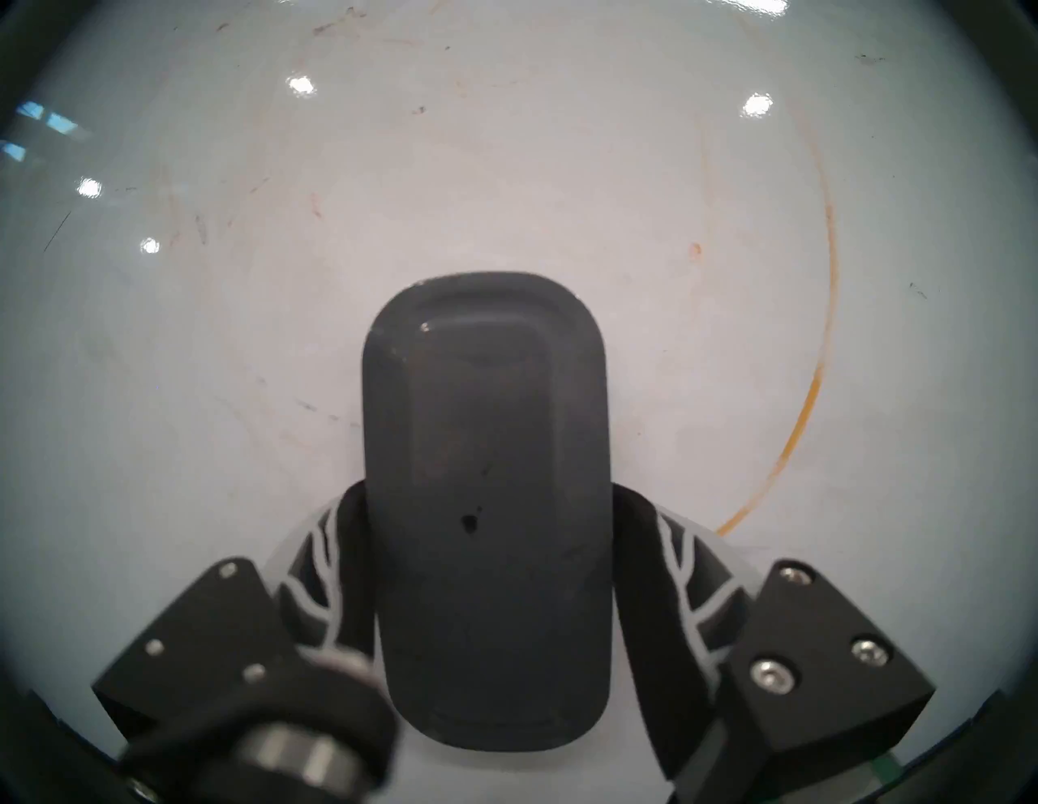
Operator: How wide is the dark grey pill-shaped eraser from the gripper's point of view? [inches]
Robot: 2
